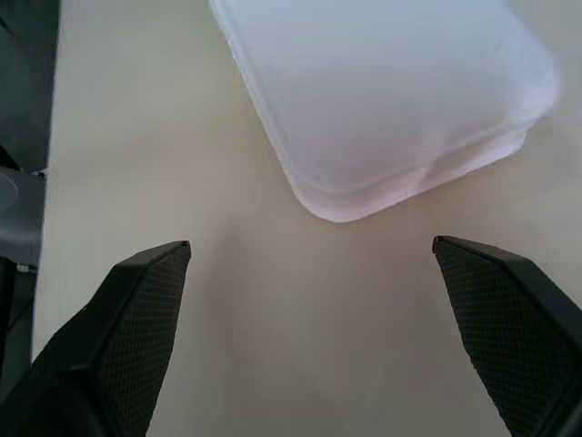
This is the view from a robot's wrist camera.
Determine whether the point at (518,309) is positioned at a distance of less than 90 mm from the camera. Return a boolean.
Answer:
true
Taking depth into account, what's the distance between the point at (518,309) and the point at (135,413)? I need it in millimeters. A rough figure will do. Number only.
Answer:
73
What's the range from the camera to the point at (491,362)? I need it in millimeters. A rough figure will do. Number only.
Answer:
73
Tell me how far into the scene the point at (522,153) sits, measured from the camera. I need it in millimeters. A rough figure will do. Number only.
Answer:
116
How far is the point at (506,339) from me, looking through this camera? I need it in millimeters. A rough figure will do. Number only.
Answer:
68
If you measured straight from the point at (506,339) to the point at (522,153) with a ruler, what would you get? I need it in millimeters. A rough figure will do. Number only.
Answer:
74
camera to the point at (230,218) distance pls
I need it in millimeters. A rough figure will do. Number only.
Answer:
123
